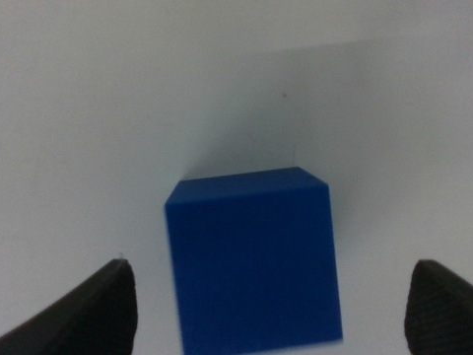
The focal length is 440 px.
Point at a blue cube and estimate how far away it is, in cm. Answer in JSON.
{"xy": [250, 225], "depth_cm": 12.3}
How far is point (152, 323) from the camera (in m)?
0.181
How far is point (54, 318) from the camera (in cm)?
8.7
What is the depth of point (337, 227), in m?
0.182
